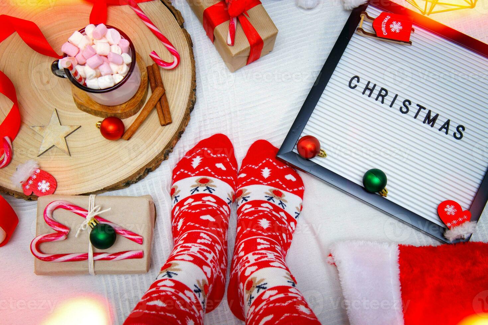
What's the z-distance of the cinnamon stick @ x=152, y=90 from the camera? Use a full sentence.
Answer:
The camera is separated from the cinnamon stick @ x=152, y=90 by 541 millimetres.
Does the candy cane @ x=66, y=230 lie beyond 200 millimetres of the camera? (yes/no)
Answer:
yes
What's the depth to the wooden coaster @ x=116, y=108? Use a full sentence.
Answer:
The wooden coaster @ x=116, y=108 sits 524 millimetres from the camera.
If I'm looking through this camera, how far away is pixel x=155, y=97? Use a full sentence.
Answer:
From where the picture was taken, pixel x=155, y=97 is about 532 millimetres away.
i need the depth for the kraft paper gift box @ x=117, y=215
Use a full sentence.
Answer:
The kraft paper gift box @ x=117, y=215 is at a depth of 551 millimetres.
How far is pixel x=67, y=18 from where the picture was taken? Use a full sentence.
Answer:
Along the camera's viewing axis, pixel x=67, y=18 is 548 millimetres out.
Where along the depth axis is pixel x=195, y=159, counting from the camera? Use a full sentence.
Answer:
The camera sees pixel x=195, y=159 at a depth of 630 millimetres.
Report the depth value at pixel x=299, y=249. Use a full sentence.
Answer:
The camera is separated from pixel x=299, y=249 by 617 millimetres.
